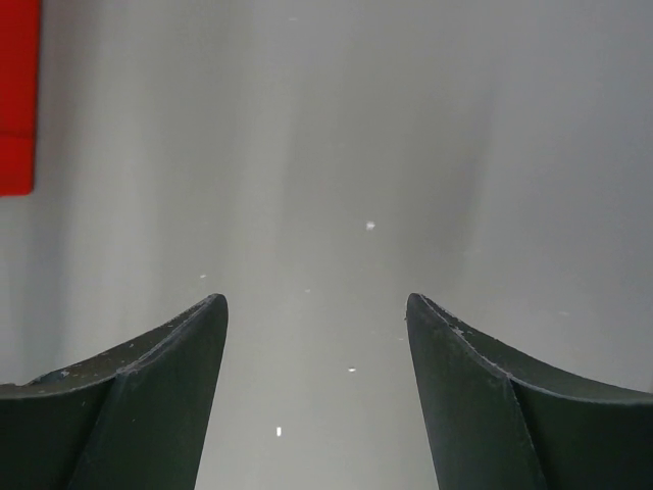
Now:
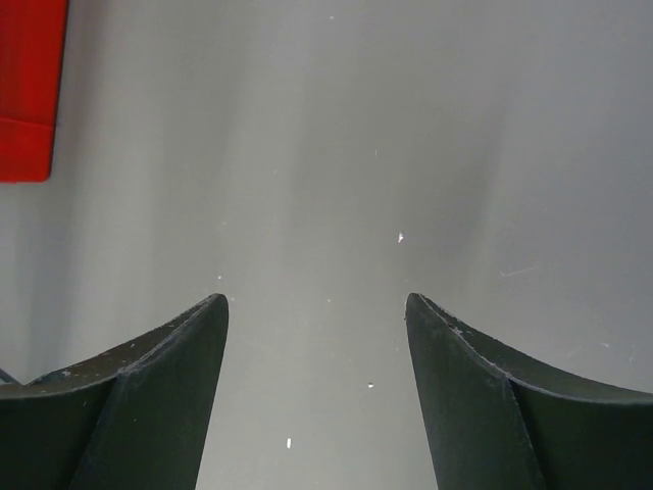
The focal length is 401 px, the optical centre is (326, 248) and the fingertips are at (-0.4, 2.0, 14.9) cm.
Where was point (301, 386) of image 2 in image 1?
[295, 384]
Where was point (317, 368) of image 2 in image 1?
[312, 366]
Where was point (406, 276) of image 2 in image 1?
[401, 273]
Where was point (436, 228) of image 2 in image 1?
[424, 223]
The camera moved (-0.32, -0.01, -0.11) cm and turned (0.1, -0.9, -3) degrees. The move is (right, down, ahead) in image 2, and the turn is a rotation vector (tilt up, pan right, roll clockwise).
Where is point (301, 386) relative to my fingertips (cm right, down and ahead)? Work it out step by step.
Match in image 1: (295, 384)
Lens distortion: small
With the camera's turn undone = (295, 384) rotated by (-0.1, 0.9, 3) degrees = (294, 383)
Shift in x = 294 − 301 = -7 px, too small to triangulate
Estimated depth ≈ 30.5 cm
Right of the camera = (x − centre x) × depth ÷ focal length = (301 − 326) × 30.5 ÷ 401 = -1.9 cm
Down from the camera = (y − centre y) × depth ÷ focal length = (386 − 248) × 30.5 ÷ 401 = 10.5 cm
Offset = (right, down, depth) − fingertips = (-1.9, 10.5, 30.5) − (-0.4, 2.0, 14.9) = (-1.5, 8.5, 15.6) cm
Between the fingers? no
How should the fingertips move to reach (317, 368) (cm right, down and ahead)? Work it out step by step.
Match in image 1: (312, 366)
Lens distortion: small
With the camera's turn undone = (312, 366) rotated by (-0.1, 0.9, 3) degrees = (312, 366)
Shift in x = 312 − 317 = -5 px, too small to triangulate
Estimated depth ≈ 29.7 cm
Right of the camera = (x − centre x) × depth ÷ focal length = (317 − 326) × 29.7 ÷ 401 = -0.7 cm
Down from the camera = (y − centre y) × depth ÷ focal length = (368 − 248) × 29.7 ÷ 401 = 8.9 cm
Offset = (right, down, depth) − fingertips = (-0.7, 8.9, 29.7) − (-0.4, 2.0, 14.9) = (-0.3, 6.9, 14.8) cm
Between the fingers? no
